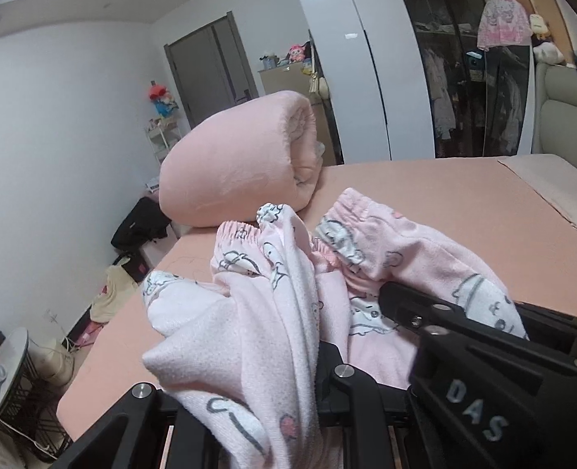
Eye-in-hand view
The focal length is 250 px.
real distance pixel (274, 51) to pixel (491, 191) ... 81.8 in
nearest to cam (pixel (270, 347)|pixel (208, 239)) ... pixel (270, 347)
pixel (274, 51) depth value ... 74.3 in
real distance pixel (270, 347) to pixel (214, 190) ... 31.5 in
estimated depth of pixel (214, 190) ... 32.1 in
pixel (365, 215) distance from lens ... 5.2 in
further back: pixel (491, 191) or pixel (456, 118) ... pixel (456, 118)
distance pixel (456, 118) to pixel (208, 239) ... 78.3 in
